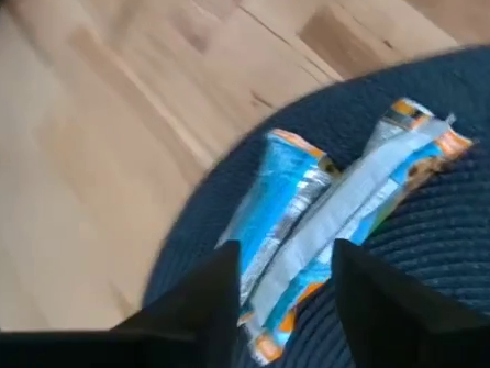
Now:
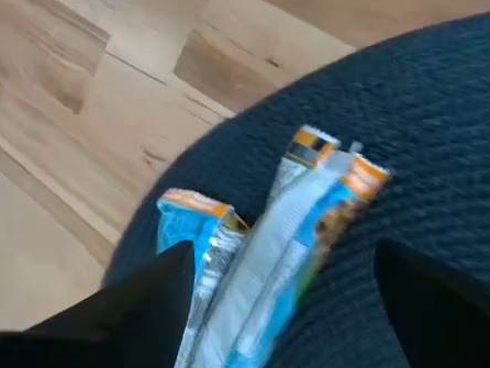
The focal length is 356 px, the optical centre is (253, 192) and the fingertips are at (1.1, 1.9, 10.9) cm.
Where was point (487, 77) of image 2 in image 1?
out of view
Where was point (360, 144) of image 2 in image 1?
[454, 118]
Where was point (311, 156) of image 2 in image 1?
[407, 122]
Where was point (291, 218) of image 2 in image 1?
[388, 162]
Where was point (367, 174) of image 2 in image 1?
[454, 142]
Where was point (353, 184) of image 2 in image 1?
[443, 146]
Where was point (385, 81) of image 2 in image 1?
[480, 76]
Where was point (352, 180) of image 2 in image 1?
[442, 143]
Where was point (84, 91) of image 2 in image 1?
[211, 36]
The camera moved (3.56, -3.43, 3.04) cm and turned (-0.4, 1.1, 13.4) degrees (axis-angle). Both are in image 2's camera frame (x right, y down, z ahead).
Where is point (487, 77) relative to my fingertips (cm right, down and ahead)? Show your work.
Same point in image 1: out of view, so can't triangulate
Depth by eye ≈ 11.4 cm
Right of the camera = (x - centre x) · depth / focal length = (487 - 253) · 11.4 / 356 = 7.5 cm
Down from the camera = (y - centre y) · depth / focal length = (77 - 192) · 11.4 / 356 = -3.7 cm
Offset = (right, down, depth) - fingertips = (7.5, -3.7, 11.4) - (1.1, 1.9, 10.9) = (6.4, -5.6, 0.5) cm
Between the fingers? no
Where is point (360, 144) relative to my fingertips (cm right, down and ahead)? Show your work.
Same point in image 1: (454, 118)
Lens distortion: small
With the camera's turn undone = (454, 118) rotated by (0.4, -1.1, -13.4) degrees = (423, 73)
Parallax in y = 73 - 144 = -71 px
Pixels from centre = 73 - 192 = -119 px
Depth = (focal length · move down - pixels from centre · move ahead) / parallax = (356 · (-3.43) - (-119) · 3.04) / (-71) = (-1221.08 - (-361.76)) / (-71) = -859.32 / (-71) = 12.1 cm
Right of the camera = (x - centre x) · depth / focal length = (360 - 253) · 12.1 / 356 = 3.6 cm
Down from the camera = (y - centre y) · depth / focal length = (144 - 192) · 12.1 / 356 = -1.6 cm
Offset = (right, down, depth) - fingertips = (3.6, -1.6, 12.1) - (1.1, 1.9, 10.9) = (2.5, -3.5, 1.2) cm
Between the fingers? no
